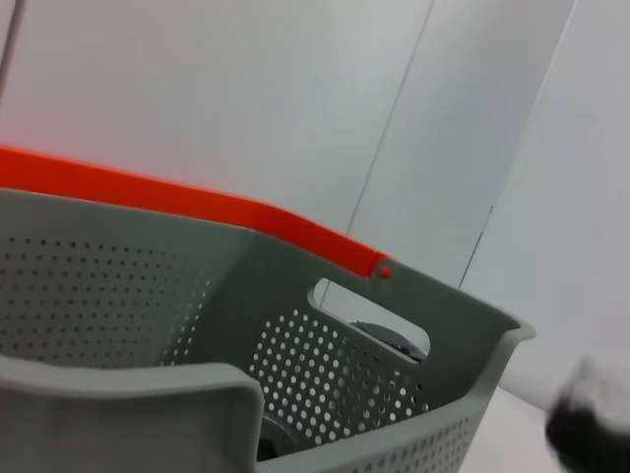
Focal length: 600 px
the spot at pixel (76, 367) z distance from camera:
0.43 m.
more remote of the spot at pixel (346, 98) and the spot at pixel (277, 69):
The spot at pixel (346, 98).
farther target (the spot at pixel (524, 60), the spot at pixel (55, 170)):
The spot at pixel (524, 60).
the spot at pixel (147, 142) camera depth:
0.44 m.
